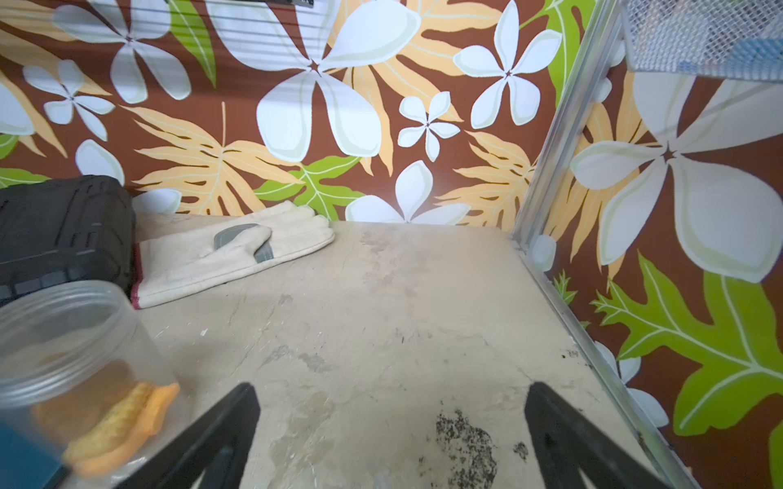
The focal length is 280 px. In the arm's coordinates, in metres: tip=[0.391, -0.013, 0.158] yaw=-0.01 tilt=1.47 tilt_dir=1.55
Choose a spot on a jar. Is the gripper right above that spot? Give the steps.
Jar: at (91, 399)
Going straight down, the gripper lands: below the picture
Gap right in the picture ≈ -0.162 m
Gap up in the picture ≈ 0.030 m
Picture right, in the arm's axes = (cos(yaw), sin(yaw)) = (cos(-0.01), sin(-0.01)) = (1.000, -0.010)
Picture up, in the arm's axes = (-sin(yaw), cos(yaw)) = (0.010, 1.000)
Move = gap right × picture right + gap up × picture up = -0.162 × (1.000, -0.010) + 0.030 × (0.010, 1.000) = (-0.162, 0.032) m
Target = tip + move = (0.391, -0.013) + (-0.162, 0.032) = (0.229, 0.019) m
Length of the move = √((-0.162)² + 0.032²) = 0.165 m
Lined up (within 0.02 m)? 0.165 ≥ 0.02, so no
